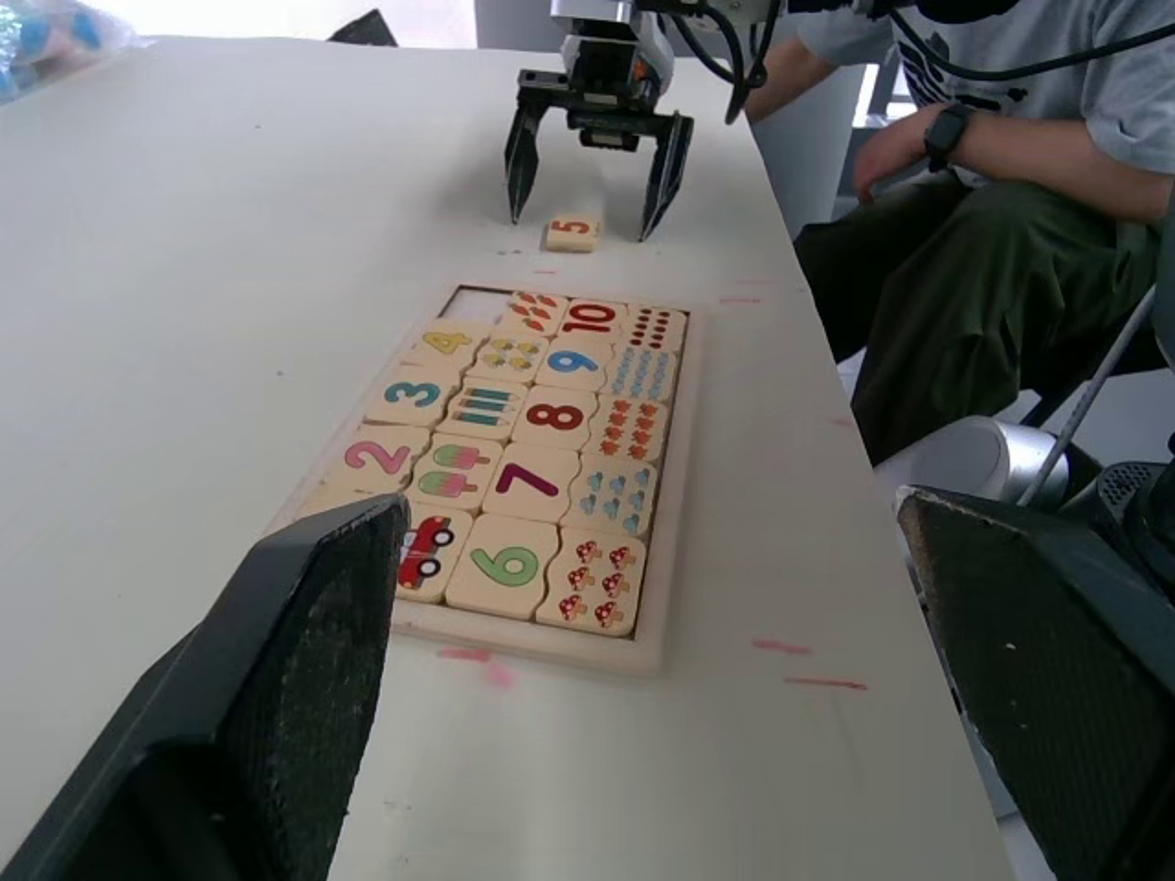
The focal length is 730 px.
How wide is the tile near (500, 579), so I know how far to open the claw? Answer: That'd be about 2.5cm.
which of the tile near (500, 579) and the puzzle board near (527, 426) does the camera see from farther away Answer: The puzzle board is further away.
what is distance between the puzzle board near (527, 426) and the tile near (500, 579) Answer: About 7.1cm, straight-line.
